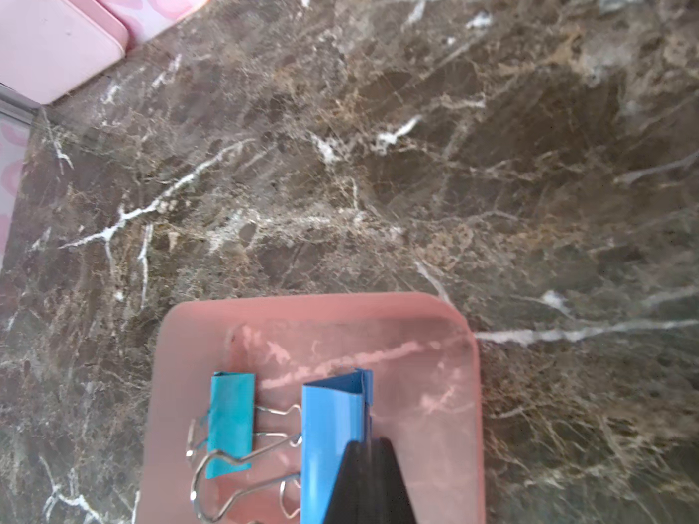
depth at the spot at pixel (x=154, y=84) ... 34.7 cm
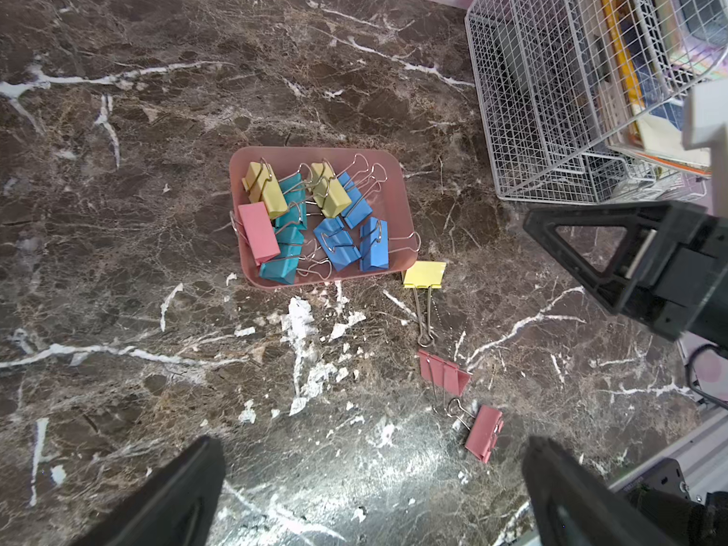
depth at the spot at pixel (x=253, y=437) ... 29.6 cm
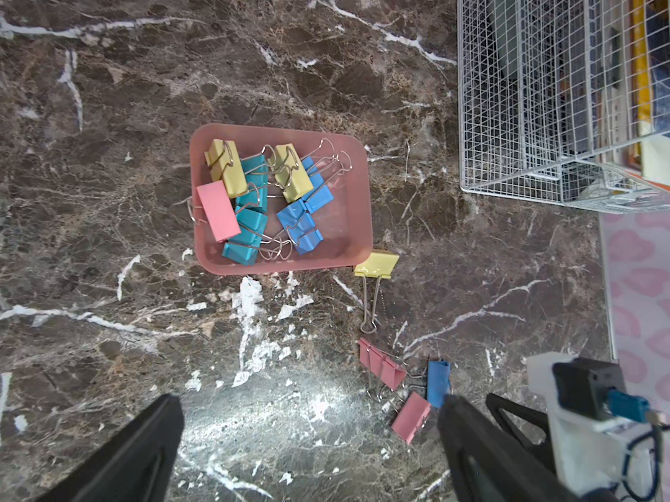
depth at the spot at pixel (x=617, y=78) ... 27.7 cm
